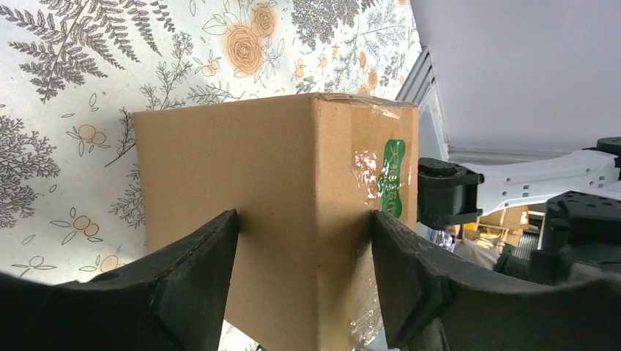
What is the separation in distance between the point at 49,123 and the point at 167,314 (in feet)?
0.628

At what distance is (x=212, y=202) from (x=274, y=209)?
0.050m

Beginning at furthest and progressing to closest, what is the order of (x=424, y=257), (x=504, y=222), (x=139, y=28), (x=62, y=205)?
(x=504, y=222), (x=139, y=28), (x=62, y=205), (x=424, y=257)

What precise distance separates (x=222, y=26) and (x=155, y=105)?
0.096m

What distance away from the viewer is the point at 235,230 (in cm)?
13.1

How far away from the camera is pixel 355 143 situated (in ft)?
0.430

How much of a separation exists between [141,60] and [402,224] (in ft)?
0.719

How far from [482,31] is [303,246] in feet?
2.000

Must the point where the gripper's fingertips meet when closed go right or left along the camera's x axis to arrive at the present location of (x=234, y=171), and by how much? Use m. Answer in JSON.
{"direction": "left", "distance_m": 0.034}

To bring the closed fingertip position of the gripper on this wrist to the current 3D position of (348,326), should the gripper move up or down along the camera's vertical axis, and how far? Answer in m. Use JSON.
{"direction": "down", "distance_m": 0.046}

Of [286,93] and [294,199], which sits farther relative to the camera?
[286,93]

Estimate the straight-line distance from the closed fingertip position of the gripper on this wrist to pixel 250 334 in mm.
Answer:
65

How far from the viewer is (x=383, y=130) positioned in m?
0.146

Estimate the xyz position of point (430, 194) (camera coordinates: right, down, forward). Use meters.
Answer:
(0.152, 0.021, 0.402)

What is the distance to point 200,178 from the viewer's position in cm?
17.0

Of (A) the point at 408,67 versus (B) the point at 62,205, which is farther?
(A) the point at 408,67

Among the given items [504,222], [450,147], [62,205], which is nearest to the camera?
[62,205]

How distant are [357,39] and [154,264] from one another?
43.1 centimetres

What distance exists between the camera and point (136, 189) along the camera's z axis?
0.236m

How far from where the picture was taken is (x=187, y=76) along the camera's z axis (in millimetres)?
256

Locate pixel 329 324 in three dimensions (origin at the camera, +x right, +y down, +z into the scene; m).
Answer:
(0.007, 0.059, 0.126)

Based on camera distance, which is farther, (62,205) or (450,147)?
(450,147)

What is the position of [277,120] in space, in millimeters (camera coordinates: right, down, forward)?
(-13, -23, 124)

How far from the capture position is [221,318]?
113mm

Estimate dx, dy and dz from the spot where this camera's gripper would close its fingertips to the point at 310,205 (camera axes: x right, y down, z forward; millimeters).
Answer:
(2, -9, -33)

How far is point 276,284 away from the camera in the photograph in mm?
135

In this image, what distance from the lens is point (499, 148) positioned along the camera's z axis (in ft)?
2.453
